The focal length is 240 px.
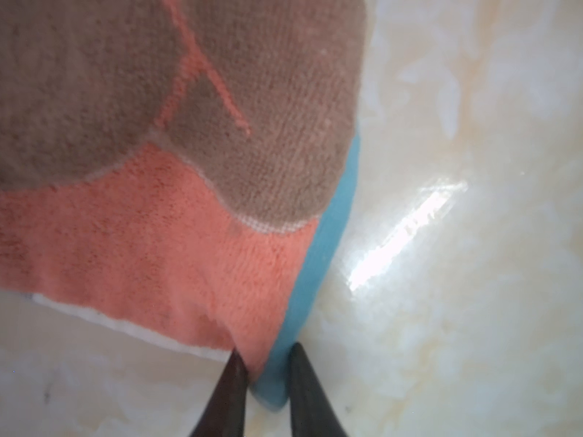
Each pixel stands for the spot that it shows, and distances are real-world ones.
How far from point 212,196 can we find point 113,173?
37 millimetres

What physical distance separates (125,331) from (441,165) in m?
0.129

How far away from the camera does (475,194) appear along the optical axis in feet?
0.290

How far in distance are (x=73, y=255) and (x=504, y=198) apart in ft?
0.502

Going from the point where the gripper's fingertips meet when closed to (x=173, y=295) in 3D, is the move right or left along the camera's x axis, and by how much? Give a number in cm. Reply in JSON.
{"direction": "left", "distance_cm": 3.3}

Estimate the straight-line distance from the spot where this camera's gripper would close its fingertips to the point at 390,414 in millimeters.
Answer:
53

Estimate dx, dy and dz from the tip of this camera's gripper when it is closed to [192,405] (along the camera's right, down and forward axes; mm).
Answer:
(-30, 21, 3)

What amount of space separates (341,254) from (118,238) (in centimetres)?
8.2

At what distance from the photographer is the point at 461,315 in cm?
9.5

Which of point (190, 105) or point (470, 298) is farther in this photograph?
point (470, 298)

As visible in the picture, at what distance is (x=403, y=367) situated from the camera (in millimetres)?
97

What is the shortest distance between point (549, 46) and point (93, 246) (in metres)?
0.162

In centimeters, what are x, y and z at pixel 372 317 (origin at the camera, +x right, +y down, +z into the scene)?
(2.9, 3.4, 9.4)

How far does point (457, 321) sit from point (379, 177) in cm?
5.7

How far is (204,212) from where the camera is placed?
0.082m

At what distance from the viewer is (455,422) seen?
0.333ft

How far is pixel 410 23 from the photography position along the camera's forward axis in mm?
79

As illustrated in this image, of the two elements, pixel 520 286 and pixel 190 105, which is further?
pixel 520 286

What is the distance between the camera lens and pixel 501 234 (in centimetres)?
9.1

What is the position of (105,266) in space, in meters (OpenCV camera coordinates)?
(-0.070, 0.017, 0.085)

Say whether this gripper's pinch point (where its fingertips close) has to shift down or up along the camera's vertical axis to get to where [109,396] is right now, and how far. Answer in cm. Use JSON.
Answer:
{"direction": "down", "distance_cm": 1.9}

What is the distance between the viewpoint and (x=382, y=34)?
0.079 meters

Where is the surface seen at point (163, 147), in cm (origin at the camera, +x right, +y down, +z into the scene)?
(-4.3, -2.2, 7.9)

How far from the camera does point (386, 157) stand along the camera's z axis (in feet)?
0.279

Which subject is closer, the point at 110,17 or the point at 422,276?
the point at 110,17
